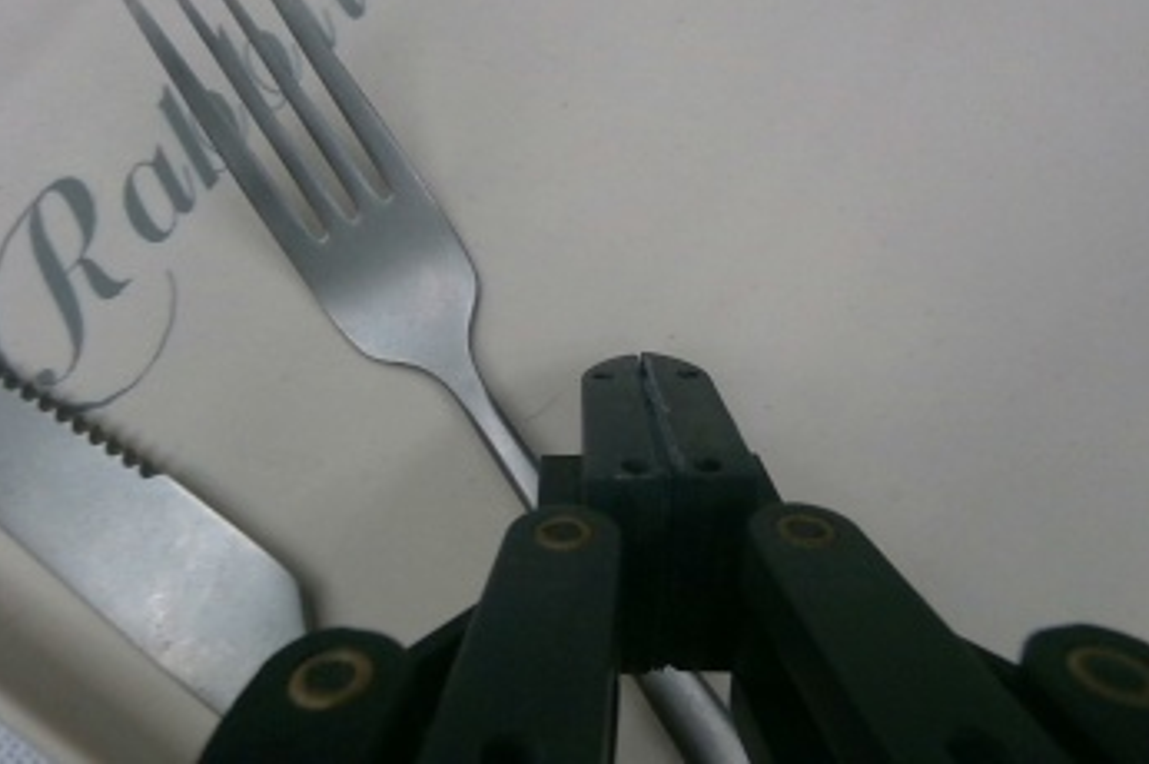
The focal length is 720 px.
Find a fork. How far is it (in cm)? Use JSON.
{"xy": [376, 240], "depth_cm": 11.6}
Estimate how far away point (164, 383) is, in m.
0.111
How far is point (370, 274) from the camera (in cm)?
11.5
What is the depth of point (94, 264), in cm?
11.3
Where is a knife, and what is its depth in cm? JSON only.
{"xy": [78, 499], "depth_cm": 10.8}
